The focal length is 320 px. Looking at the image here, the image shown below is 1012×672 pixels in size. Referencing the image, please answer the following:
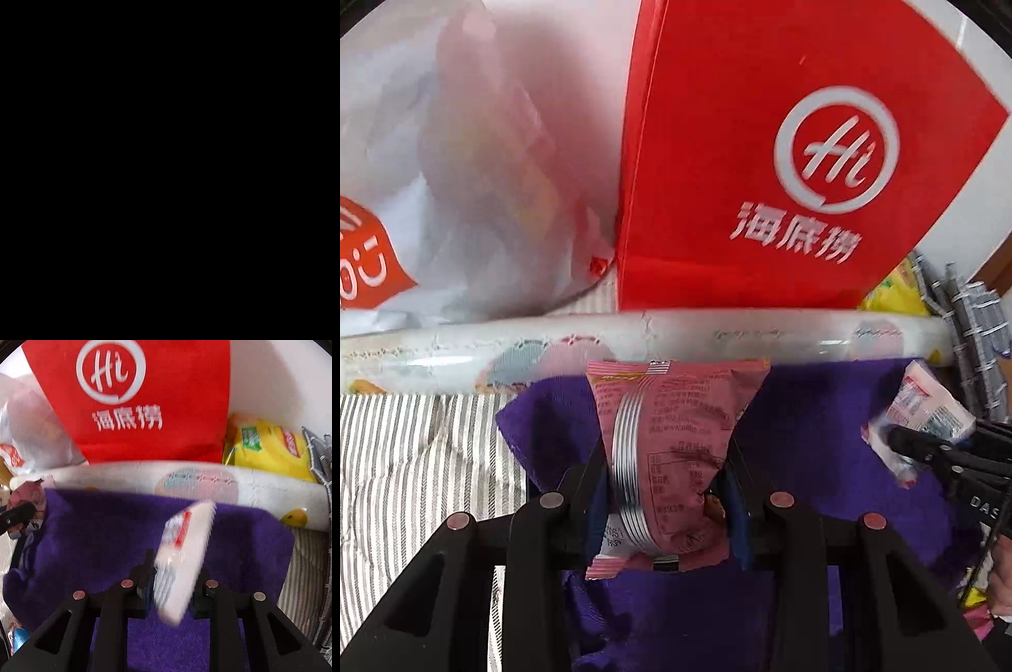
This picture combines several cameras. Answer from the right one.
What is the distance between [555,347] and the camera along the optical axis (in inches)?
6.19

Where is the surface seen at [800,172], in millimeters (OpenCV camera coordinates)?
(72, -94, 155)

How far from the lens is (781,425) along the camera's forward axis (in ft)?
0.646

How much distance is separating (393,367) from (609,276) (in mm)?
180

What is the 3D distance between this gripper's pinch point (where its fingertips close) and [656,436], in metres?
0.034

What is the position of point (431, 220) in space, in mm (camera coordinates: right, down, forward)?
(-106, -54, 103)

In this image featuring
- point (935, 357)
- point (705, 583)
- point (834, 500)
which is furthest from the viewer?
point (935, 357)

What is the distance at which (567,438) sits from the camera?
14.9 centimetres

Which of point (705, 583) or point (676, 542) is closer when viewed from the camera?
point (676, 542)

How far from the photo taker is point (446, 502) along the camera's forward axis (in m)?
0.129

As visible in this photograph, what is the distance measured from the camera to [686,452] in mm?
95

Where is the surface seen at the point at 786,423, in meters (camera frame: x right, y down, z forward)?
(0.075, 0.058, 0.199)

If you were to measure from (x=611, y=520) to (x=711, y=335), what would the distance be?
12.0cm

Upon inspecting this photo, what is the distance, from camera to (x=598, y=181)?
9.72 inches

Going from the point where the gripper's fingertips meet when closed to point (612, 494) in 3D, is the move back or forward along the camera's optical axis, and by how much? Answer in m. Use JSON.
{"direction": "back", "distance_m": 0.040}

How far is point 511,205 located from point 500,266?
0.112 feet

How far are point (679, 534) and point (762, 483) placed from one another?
0.032 metres

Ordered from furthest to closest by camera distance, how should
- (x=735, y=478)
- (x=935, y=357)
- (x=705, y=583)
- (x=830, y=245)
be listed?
(x=935, y=357) > (x=830, y=245) > (x=705, y=583) > (x=735, y=478)

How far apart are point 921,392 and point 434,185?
1.058ft

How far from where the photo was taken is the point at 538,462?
12.9cm

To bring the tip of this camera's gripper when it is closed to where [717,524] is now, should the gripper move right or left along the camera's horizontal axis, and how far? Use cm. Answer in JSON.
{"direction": "right", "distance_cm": 1.9}

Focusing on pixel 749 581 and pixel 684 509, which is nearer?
pixel 684 509

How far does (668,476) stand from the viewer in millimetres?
90

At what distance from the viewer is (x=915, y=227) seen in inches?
7.17

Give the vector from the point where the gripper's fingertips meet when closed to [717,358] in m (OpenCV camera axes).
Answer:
(0.029, -0.031, 0.053)

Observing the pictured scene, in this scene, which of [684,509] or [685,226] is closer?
[684,509]

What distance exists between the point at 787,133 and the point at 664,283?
0.128 m
